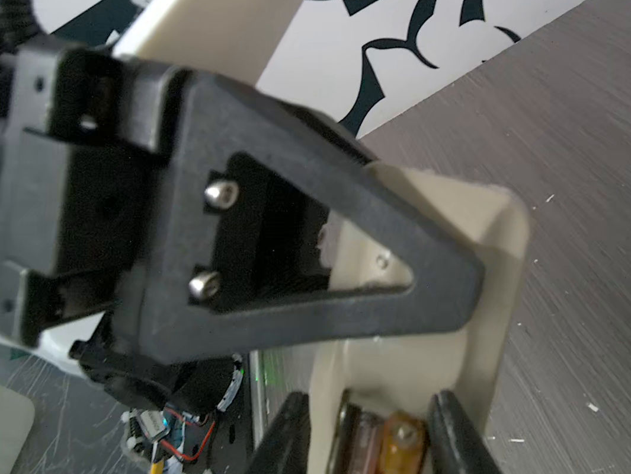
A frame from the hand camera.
[request] How far does the remote control located at 402,454 sit to either side of the jaws? Use a full sentence.
[reply] Laterally, the remote control located at 402,454 lies away from the gripper tips by 0.008 m to the right.
[request] Depth of the remote control located at 402,454 from the viewer? Use a full sentence.
[reply] The camera is separated from the remote control located at 402,454 by 0.094 m.
